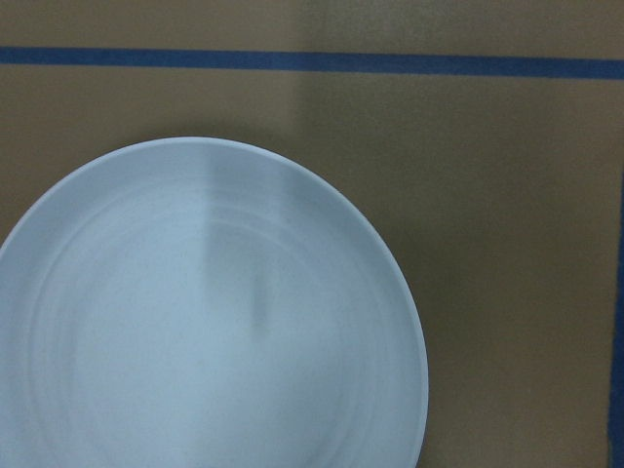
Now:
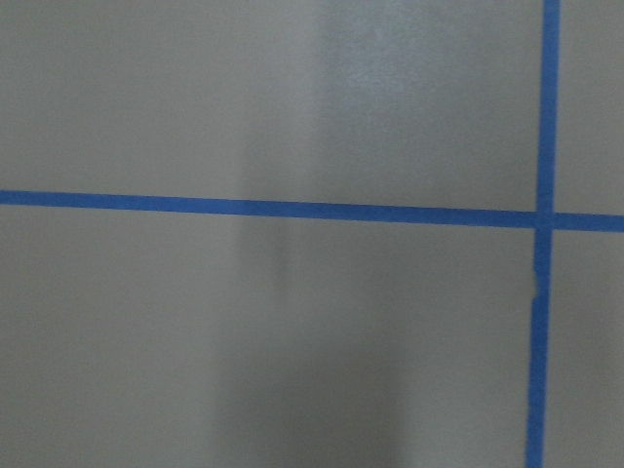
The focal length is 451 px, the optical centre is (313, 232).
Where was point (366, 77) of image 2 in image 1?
out of view
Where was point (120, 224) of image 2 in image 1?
[128, 83]
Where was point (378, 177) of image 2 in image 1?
[445, 22]
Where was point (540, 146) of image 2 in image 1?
out of view
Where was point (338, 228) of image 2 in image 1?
[395, 84]
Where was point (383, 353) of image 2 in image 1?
[447, 231]
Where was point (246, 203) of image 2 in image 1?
[282, 55]
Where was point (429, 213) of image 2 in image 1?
[506, 63]
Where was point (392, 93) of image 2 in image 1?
out of view
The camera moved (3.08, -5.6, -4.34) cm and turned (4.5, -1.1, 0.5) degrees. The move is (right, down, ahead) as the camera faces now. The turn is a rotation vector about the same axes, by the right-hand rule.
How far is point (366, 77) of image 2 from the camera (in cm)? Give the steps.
Match in image 1: out of view, so can't triangulate
Estimated depth ≈ 28.6 cm
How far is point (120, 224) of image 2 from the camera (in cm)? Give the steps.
Match in image 1: (128, 83)
Lens distortion: small
Without the rotation = (128, 83) rotated by (-4.5, 1.1, -0.5) degrees = (141, 124)
Parallax in y = 124 - 224 = -100 px
Pixels from centre = 124 - 232 = -108 px
Depth = (focal length × move down - pixels from centre × move ahead) / parallax = (451 × (-5.6) - (-108) × (-4.34)) / (-100) = (-2525.6 - 468.72) / (-100) = -2994.32 / (-100) = 29.9 cm
